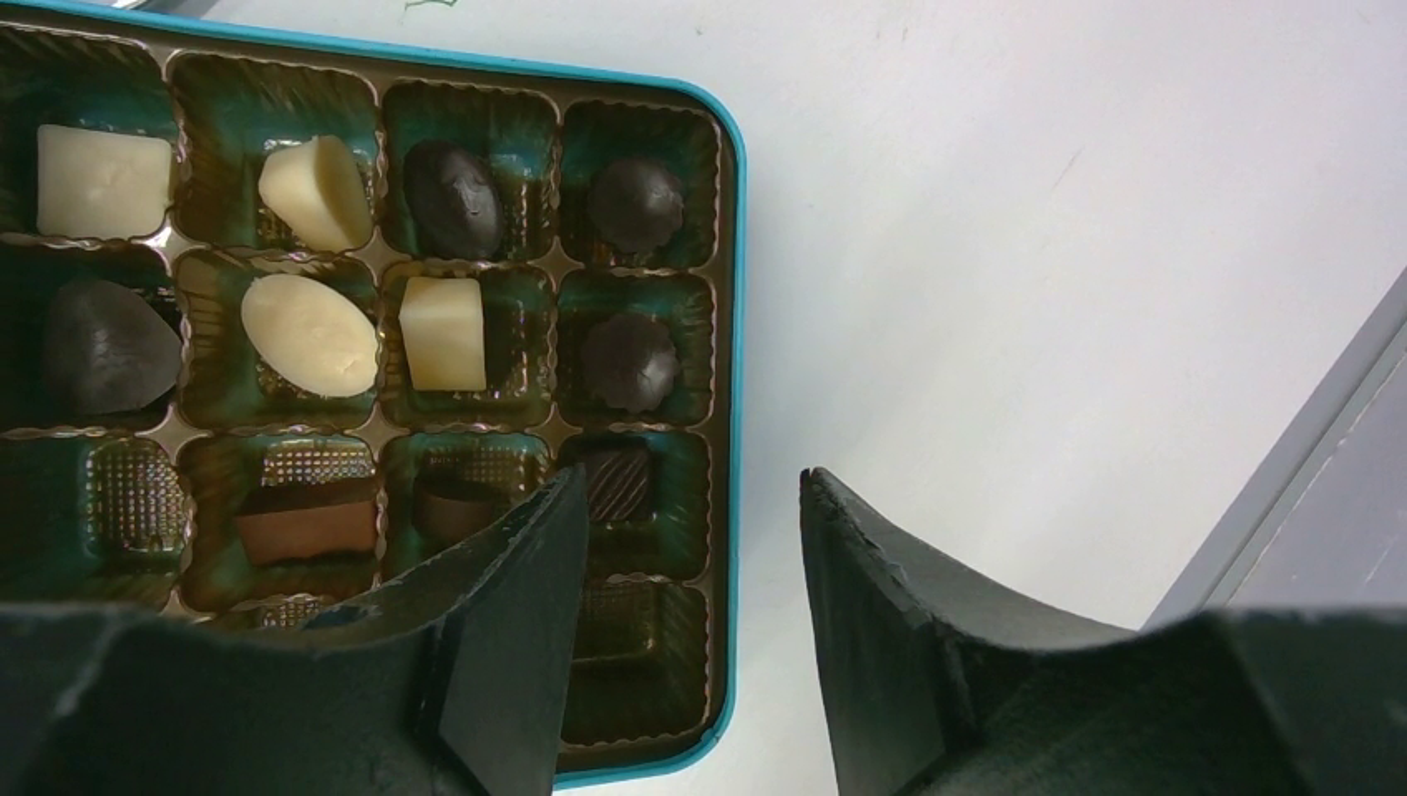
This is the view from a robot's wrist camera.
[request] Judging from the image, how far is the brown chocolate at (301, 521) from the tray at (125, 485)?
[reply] 4.3 cm
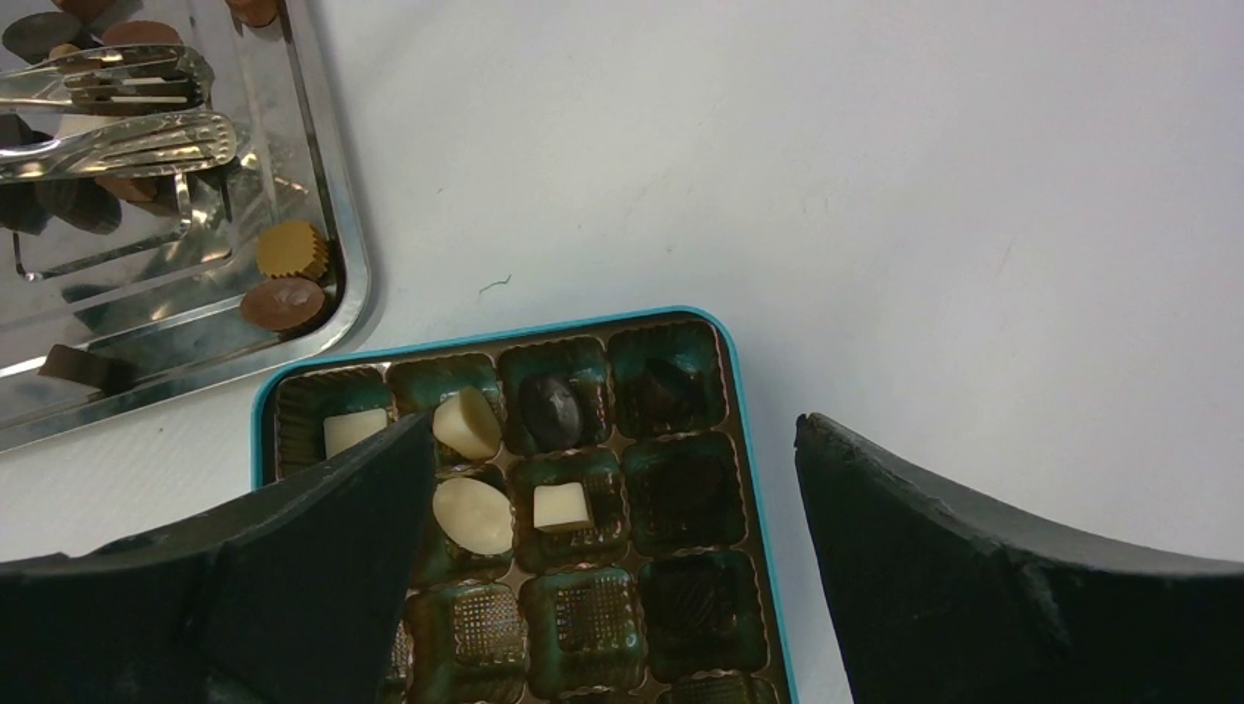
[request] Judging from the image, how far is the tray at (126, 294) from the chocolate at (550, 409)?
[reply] 22.7 cm
